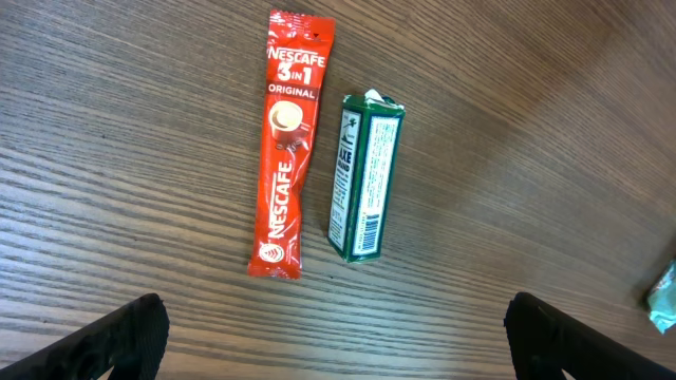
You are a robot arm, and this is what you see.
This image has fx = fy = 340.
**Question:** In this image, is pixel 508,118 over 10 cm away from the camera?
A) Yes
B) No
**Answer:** A)

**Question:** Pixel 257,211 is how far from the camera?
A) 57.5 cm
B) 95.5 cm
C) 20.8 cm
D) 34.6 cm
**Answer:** C)

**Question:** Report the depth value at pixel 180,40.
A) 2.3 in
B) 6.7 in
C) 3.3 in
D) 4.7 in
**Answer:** B)

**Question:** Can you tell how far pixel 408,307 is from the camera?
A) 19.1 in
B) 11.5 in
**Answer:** B)

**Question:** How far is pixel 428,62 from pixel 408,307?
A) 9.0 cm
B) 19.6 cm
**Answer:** B)

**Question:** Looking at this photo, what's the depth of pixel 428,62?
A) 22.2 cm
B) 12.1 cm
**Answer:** A)

